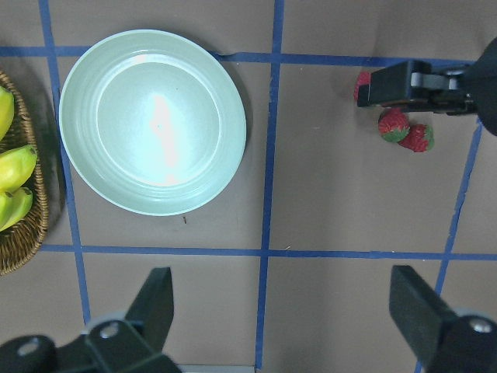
Prompt: Relative to the plate at (152, 123), is steering to the right a move away from or toward it?
Response: away from

Prompt: If this image were projected onto a see-through screen, is the strawberry at (392, 123) on the left or right for viewers behind the screen?
Response: left

